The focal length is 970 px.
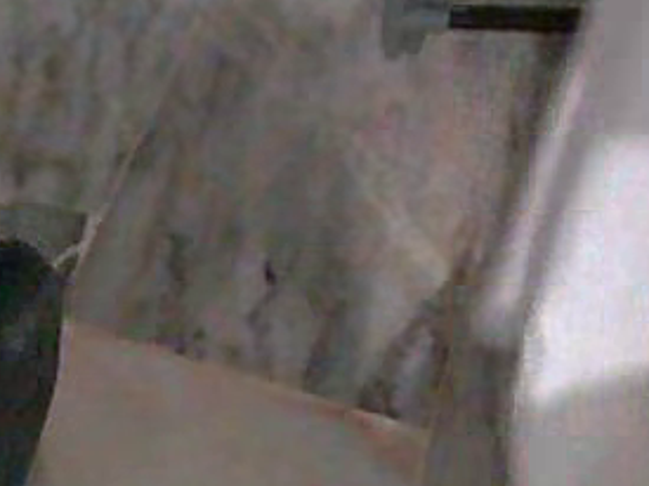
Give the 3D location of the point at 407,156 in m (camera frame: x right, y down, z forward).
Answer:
(0.070, -0.073, 0.816)

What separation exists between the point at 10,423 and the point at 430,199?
72.3cm

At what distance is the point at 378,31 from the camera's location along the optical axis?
86.9 cm

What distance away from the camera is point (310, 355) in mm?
735

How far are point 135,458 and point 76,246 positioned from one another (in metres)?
0.178

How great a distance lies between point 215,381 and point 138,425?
0.066 meters

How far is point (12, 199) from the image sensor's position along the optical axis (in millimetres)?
772

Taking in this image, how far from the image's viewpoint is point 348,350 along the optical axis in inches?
29.08

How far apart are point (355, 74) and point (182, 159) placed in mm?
171

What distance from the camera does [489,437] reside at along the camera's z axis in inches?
28.29

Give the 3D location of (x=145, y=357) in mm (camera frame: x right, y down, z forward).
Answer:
(-136, 87, 725)

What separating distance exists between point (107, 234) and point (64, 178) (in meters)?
0.063

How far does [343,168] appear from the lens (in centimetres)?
80.7

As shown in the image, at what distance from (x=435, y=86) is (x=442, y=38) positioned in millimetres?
51

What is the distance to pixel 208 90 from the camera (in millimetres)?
831

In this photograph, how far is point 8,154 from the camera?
79.0 centimetres

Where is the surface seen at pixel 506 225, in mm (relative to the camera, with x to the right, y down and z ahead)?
(149, -15, 795)

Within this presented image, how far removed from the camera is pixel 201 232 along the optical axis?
773mm
